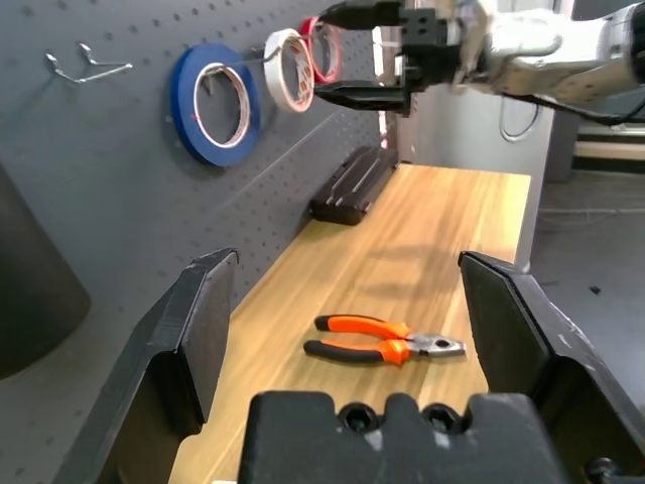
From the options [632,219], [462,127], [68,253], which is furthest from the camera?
[632,219]

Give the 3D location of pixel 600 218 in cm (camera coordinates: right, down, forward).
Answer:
(97.8, -8.4, 137.4)

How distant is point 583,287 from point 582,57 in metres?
1.014

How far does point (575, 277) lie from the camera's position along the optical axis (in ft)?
3.867

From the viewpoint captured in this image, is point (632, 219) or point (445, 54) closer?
point (445, 54)

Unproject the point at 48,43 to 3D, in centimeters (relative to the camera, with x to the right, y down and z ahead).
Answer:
(-18.0, -13.2, 26.5)

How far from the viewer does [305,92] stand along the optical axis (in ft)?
1.605

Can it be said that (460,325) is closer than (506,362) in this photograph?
No

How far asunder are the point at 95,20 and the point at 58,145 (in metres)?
0.096

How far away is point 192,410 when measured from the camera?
9.0cm

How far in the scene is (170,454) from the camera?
0.084 meters

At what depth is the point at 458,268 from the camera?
0.472 meters

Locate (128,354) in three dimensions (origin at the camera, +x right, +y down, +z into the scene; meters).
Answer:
(-0.037, 0.022, 0.077)

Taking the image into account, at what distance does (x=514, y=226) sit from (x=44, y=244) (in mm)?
514

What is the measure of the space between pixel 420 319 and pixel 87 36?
1.248ft

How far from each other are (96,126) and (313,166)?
13.29 inches

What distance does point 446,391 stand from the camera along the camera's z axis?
349 mm

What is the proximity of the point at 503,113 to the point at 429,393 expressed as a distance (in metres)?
0.772

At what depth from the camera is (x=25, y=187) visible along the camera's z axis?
0.265 meters

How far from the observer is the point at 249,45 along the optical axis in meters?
0.436

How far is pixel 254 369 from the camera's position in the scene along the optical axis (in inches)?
15.77

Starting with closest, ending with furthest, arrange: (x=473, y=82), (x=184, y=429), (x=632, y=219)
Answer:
(x=184, y=429)
(x=473, y=82)
(x=632, y=219)

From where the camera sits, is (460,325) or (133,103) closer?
(133,103)
